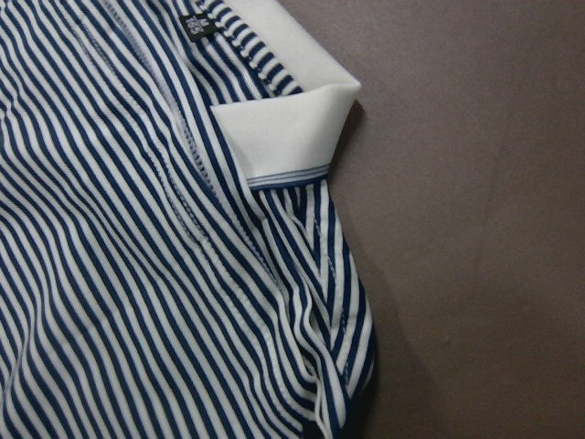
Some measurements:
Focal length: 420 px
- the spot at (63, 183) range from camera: 193 millimeters
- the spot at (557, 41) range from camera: 170 millimeters
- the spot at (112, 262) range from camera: 185 millimeters
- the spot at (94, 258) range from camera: 185 millimeters
